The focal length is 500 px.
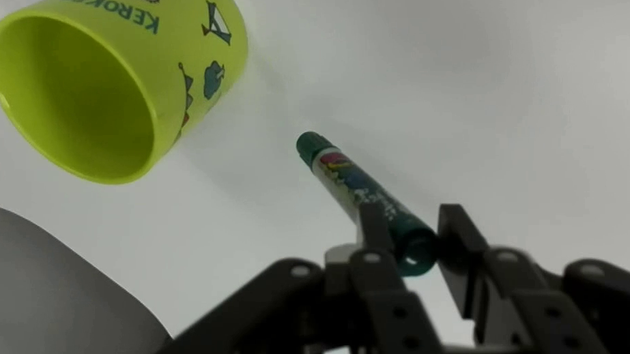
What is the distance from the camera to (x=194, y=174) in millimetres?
358

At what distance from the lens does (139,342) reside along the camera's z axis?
0.79m

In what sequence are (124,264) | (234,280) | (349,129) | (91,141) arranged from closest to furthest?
(91,141) → (349,129) → (234,280) → (124,264)

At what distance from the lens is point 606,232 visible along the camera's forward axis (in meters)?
0.28

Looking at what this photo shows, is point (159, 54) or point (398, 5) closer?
point (159, 54)

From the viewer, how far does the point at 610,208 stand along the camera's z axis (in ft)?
0.89

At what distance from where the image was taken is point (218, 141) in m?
0.33

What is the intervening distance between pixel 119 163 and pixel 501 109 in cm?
19.4

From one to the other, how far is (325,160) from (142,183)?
0.657 ft

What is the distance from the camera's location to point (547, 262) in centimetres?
30.7

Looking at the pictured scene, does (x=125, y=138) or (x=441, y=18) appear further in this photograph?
(x=125, y=138)

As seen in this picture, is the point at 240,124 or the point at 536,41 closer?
the point at 536,41

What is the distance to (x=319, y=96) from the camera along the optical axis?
28.7 cm

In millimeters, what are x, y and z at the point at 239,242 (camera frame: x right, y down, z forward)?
(-58, 51, 388)

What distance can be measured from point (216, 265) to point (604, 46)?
0.31 m

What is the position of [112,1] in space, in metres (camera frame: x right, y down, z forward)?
(-0.084, -0.073, 0.211)

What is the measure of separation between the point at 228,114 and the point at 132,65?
0.388ft

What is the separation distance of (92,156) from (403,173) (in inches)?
6.74

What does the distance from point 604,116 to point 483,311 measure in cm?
16.4

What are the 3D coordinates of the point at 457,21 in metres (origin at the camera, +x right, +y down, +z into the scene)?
(0.068, -0.074, 0.239)

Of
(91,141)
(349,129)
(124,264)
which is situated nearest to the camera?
(91,141)

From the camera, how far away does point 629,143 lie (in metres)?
0.25

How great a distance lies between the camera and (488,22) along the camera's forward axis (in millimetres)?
235
